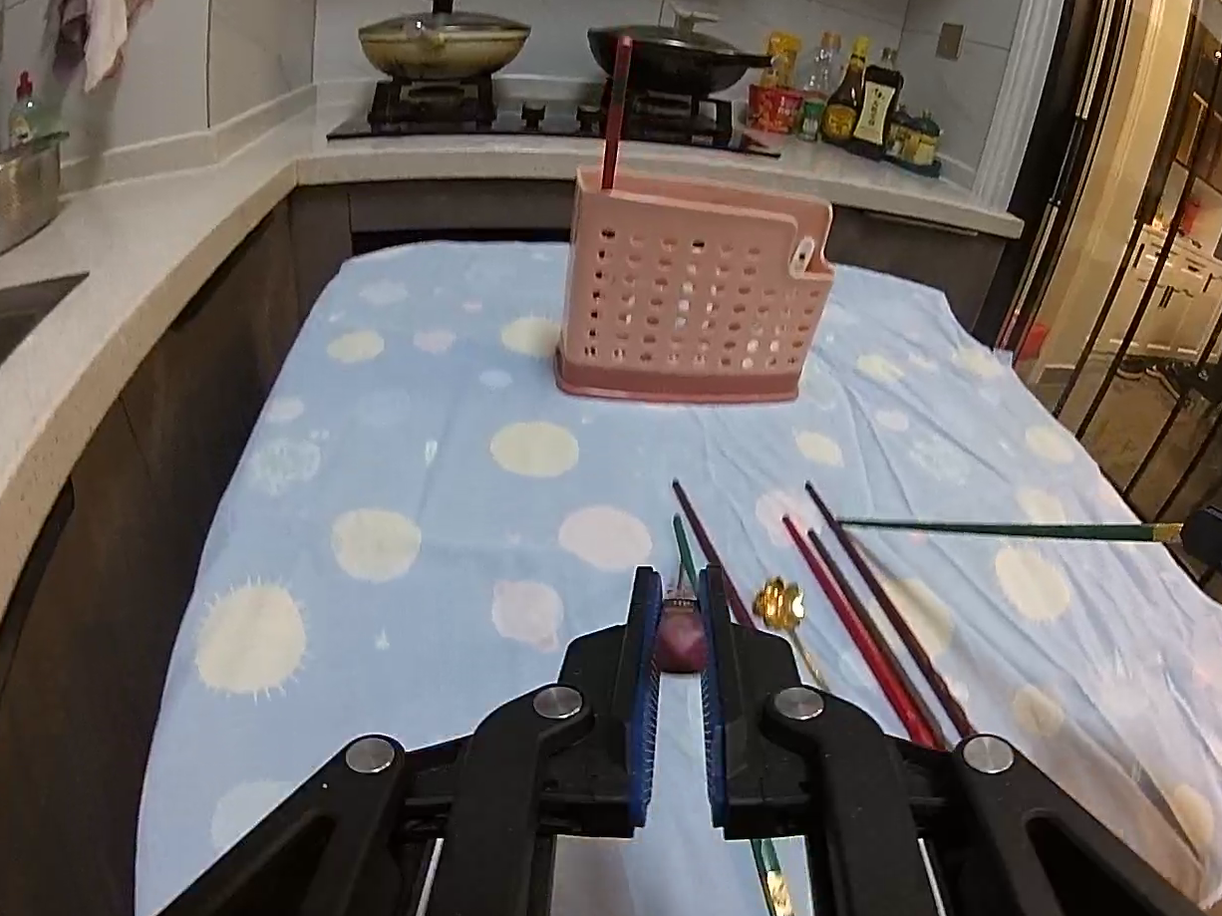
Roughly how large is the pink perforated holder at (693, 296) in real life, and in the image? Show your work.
Physical size ≈ 15.8 cm
Edge pixels: (684, 401), (710, 182)
Size in pixels = √((710 - 684)² + (401 - 182)²) = 221 px
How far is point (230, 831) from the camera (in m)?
0.149
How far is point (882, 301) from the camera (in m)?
0.671
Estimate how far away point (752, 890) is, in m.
0.182
